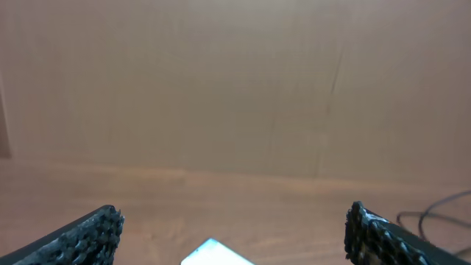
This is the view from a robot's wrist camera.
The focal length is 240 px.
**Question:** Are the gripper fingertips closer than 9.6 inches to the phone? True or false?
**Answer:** false

